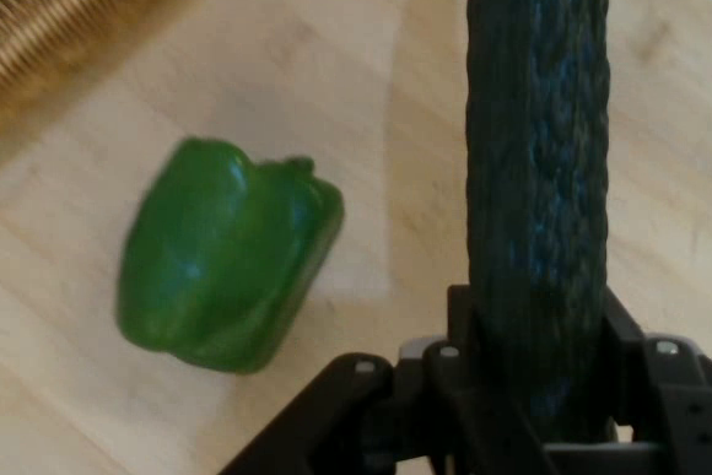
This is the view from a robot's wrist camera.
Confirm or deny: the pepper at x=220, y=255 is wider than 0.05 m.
Yes

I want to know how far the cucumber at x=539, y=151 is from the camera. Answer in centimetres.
14.3 cm

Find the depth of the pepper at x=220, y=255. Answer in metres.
0.252 m

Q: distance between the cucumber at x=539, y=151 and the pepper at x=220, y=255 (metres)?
0.143 m

